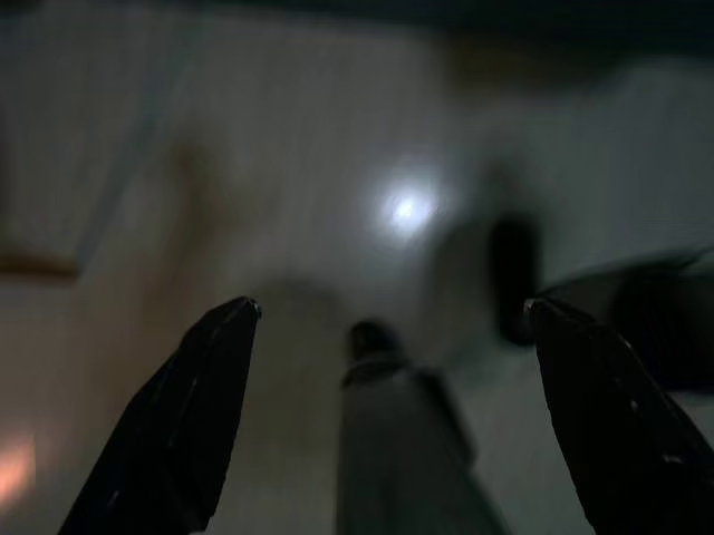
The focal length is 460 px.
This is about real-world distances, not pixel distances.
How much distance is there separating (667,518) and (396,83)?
573 mm

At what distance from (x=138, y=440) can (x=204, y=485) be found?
19 mm

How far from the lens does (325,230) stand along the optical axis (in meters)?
0.630

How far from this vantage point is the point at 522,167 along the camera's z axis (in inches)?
24.12

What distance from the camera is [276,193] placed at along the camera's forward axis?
60.9cm

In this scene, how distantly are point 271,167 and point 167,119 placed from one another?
14.5cm

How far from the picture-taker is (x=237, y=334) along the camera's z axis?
0.096 m

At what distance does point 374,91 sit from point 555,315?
52.8 cm

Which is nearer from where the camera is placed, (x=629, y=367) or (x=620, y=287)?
(x=629, y=367)

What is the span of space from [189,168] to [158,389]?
1.900ft

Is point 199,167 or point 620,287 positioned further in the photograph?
point 199,167

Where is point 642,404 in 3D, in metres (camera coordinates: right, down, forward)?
(0.044, 0.021, 0.070)

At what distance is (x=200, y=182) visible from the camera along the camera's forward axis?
0.602 m

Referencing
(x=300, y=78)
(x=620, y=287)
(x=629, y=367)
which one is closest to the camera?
(x=629, y=367)

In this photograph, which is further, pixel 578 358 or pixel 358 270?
pixel 358 270

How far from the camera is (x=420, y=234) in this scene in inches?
24.19

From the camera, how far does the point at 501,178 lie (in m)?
0.607

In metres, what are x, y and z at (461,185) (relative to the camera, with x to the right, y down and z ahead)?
(0.135, -0.109, 0.611)

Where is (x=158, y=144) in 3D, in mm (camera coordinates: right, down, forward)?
(-263, -160, 590)

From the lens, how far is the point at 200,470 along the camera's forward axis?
0.076m

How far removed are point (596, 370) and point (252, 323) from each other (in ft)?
0.237

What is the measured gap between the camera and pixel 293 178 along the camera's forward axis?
0.604 metres

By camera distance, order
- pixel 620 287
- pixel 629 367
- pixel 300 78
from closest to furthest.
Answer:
pixel 629 367 → pixel 620 287 → pixel 300 78
